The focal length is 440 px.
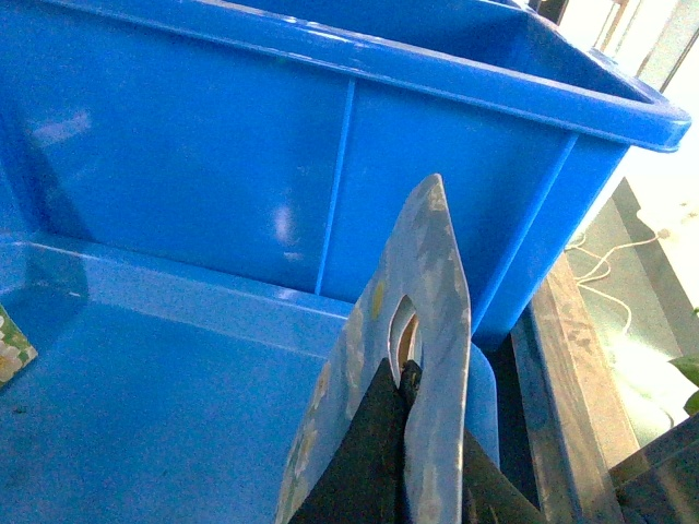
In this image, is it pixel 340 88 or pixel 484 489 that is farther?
pixel 340 88

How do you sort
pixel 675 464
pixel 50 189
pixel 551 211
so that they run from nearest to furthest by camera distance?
1. pixel 675 464
2. pixel 551 211
3. pixel 50 189

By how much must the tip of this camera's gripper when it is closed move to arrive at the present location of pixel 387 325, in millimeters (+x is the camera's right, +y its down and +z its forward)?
(-1, -10, 2)

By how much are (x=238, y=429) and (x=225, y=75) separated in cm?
17.4

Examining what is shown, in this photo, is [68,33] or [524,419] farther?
[524,419]

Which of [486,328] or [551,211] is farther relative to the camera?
[486,328]

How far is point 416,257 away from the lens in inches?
3.88

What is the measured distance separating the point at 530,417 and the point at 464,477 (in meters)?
0.206

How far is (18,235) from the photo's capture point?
280mm

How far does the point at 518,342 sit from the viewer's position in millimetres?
287

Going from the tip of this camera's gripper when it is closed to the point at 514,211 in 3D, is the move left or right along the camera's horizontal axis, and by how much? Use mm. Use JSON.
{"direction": "right", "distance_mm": 71}

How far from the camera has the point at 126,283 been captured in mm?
275

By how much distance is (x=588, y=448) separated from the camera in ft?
0.702

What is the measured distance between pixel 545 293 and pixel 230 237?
0.711 feet

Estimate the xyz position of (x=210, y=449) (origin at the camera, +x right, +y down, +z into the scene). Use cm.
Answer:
(-7.2, 9.0, 21.6)

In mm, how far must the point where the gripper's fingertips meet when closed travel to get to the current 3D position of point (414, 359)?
5

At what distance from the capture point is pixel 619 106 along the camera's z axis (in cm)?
17.9

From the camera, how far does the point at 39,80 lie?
0.214 m

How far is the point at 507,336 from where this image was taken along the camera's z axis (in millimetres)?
301

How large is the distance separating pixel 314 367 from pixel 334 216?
3.63 inches

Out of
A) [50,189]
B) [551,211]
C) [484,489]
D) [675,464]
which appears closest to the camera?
[484,489]

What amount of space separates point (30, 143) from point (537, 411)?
32.2 cm

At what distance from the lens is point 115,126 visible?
22.4cm

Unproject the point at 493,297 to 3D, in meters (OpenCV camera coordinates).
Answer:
(0.080, 0.016, 0.253)

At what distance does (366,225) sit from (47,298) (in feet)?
0.696

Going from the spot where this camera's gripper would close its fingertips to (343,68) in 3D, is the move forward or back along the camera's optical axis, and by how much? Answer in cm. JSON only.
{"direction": "forward", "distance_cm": 8.0}

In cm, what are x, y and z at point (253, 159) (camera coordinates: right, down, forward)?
(-5.2, -5.6, 22.2)
